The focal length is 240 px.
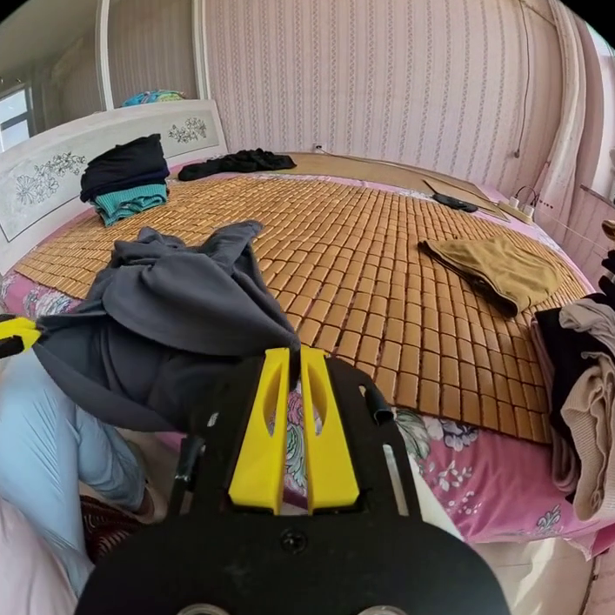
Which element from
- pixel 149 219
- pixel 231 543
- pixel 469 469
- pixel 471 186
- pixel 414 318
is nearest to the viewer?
pixel 231 543

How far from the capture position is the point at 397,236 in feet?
1.59

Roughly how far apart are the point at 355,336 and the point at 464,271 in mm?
251

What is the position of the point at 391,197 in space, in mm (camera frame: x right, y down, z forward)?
(260, -349, 717)

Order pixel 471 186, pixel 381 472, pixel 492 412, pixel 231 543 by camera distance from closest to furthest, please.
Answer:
pixel 231 543, pixel 381 472, pixel 492 412, pixel 471 186

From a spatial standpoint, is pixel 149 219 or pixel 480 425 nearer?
pixel 480 425

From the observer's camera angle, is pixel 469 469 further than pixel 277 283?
No

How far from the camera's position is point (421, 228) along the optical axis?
52.8 cm

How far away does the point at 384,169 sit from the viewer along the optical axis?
1196mm

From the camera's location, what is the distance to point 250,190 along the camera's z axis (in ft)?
2.39

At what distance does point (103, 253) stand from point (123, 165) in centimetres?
38.1

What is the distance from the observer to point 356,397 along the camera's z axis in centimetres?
8.3

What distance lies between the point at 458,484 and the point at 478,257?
385 mm

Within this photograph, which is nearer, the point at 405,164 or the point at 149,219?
the point at 149,219

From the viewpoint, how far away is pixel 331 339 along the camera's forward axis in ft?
0.82

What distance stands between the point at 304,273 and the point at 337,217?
0.860 feet

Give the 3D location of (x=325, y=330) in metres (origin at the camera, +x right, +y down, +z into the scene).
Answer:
(0.020, 0.025, 0.262)

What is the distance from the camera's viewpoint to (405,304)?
30.4cm

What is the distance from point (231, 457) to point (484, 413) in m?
0.23

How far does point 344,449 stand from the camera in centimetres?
6.4

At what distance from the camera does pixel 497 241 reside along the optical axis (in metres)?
0.45

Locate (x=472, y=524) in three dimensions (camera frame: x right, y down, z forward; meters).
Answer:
(0.154, 0.182, 0.129)

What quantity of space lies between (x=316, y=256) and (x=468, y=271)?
25.0cm
